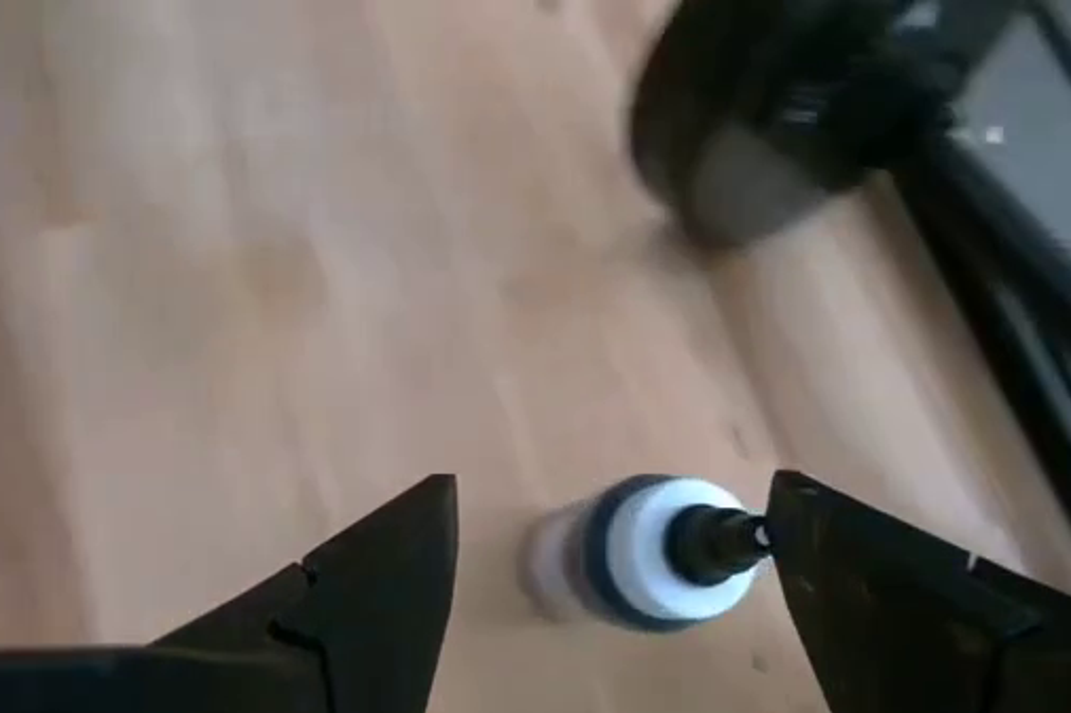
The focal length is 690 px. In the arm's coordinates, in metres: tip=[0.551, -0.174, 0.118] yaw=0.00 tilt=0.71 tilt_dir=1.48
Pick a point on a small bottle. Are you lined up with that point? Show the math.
Small bottle: at (676, 561)
Spot straight below the gripper: (561, 565)
Offset right in the image ≈ 0.014 m
Offset up in the image ≈ -0.008 m
Image right, in the arm's axes = (cos(yaw), sin(yaw)) = (cos(0.00), sin(0.00)) = (1.000, 0.000)
Image up, in the arm's axes = (-sin(yaw), cos(yaw)) = (0.000, 1.000)
Move = offset right × image right + offset up × image up = 0.014 × (1.000, 0.000) + (-0.008) × (0.000, 1.000) = (0.014, -0.008) m
Target = tip + move = (0.551, -0.174) + (0.014, -0.008) = (0.565, -0.182) m
Distance to move = √(0.014² + (-0.008)²) = 0.016 m
Lined up (within 0.02 m)? 0.016 < 0.02, so yes
